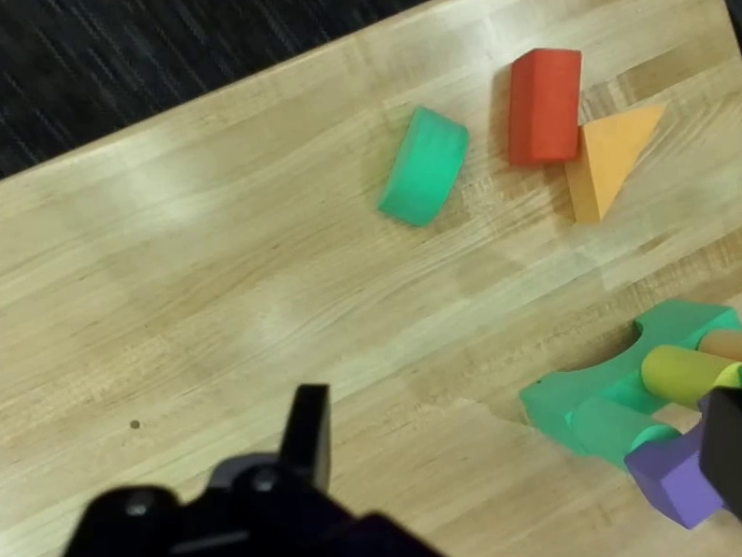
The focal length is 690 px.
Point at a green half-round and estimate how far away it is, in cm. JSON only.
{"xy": [424, 169], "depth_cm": 46.5}
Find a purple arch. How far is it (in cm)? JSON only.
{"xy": [678, 472], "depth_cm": 37.1}
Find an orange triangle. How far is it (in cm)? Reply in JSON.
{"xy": [609, 159], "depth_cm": 49.8}
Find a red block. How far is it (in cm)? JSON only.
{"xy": [546, 107], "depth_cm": 47.9}
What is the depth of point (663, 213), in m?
0.560
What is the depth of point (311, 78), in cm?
47.3
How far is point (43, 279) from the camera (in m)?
0.451
